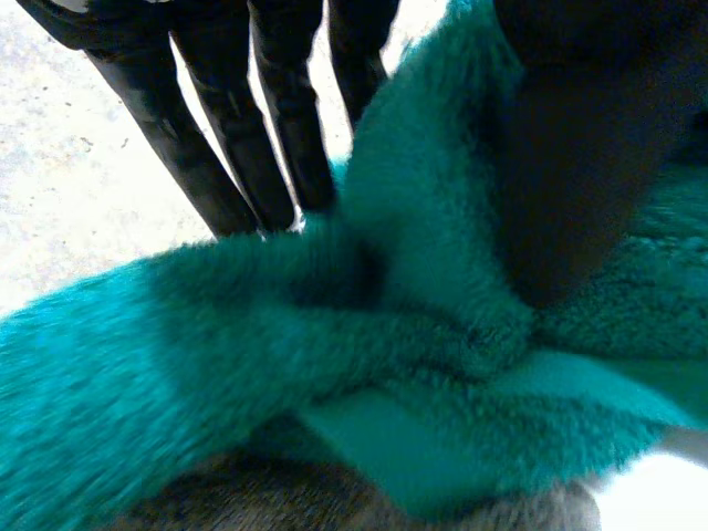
The spot at pixel 169,198 appears at a camera distance of 448 mm.
Looking through the camera, the spot at pixel 154,158 is about 432 mm away.
The camera's distance to the spot at pixel 79,199 comes out to 407 mm.
The segment joining the spot at pixel 124,214 and the spot at pixel 79,199 has a length of 40 mm.
As the crow flies, the spot at pixel 169,198 to the spot at pixel 10,167 is 132 mm.
Measured from the camera, the spot at pixel 74,106 is 391 mm away.
